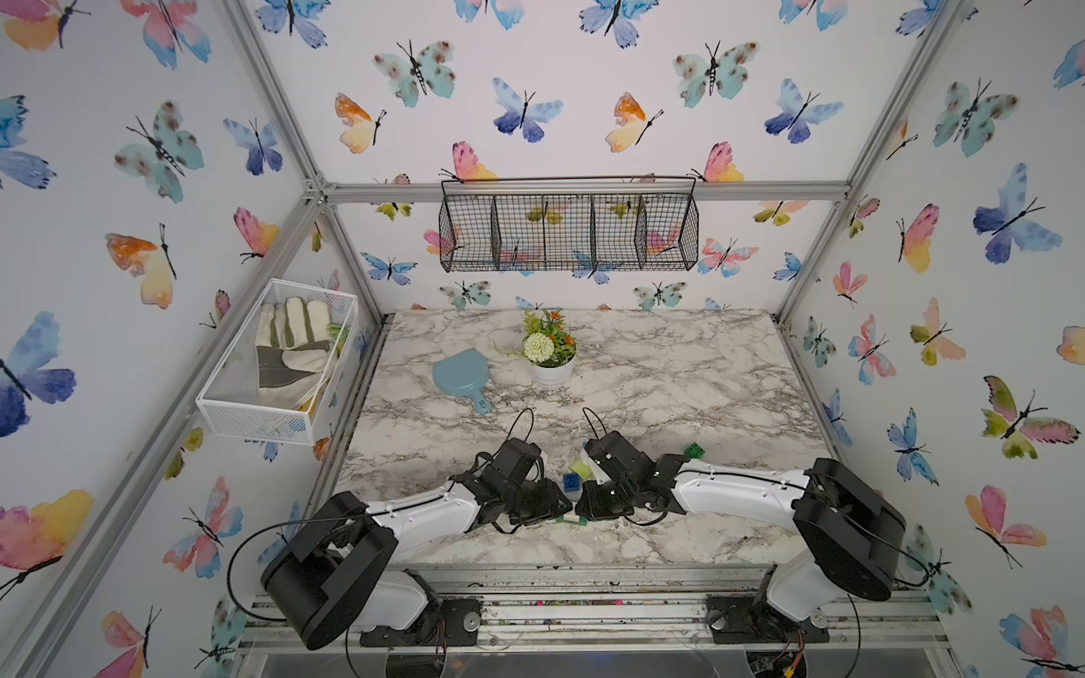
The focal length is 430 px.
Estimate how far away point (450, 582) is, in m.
0.824
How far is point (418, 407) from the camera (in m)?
1.046
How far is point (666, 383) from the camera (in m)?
1.091
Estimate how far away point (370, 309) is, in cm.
120.5
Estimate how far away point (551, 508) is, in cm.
75.5
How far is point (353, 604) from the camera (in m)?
0.438
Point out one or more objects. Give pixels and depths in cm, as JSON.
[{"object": "artificial green plant", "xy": [546, 342], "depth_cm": 93.3}, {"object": "grey white work glove", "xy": [298, 353], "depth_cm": 76.7}, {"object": "white wire basket", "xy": [303, 337], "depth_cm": 79.8}, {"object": "white plant pot", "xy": [550, 378], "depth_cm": 103.4}]
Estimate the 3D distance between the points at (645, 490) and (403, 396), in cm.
67.7
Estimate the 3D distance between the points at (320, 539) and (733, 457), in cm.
82.6
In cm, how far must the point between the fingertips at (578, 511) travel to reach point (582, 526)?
4.3
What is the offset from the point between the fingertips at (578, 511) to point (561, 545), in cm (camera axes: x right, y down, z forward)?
-3.5, 6.5, -0.5
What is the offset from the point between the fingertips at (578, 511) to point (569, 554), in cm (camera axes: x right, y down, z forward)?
-1.8, 8.0, -1.2
